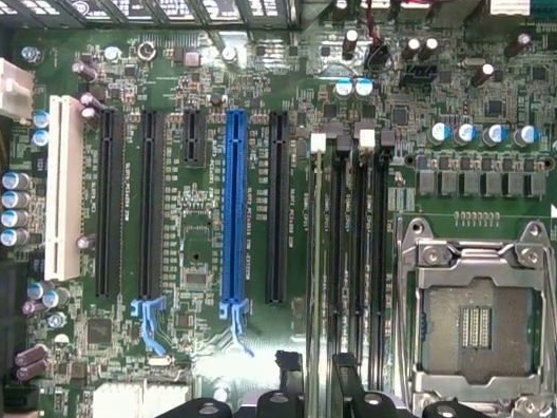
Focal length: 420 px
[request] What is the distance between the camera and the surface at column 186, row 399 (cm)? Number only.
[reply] 19.9
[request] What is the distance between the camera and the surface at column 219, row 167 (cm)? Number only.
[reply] 20.4
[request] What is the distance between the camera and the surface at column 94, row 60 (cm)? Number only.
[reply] 21.0
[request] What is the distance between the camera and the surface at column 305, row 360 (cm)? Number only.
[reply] 19.8
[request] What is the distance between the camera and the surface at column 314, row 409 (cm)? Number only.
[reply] 19.5
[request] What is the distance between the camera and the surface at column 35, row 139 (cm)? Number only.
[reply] 20.2
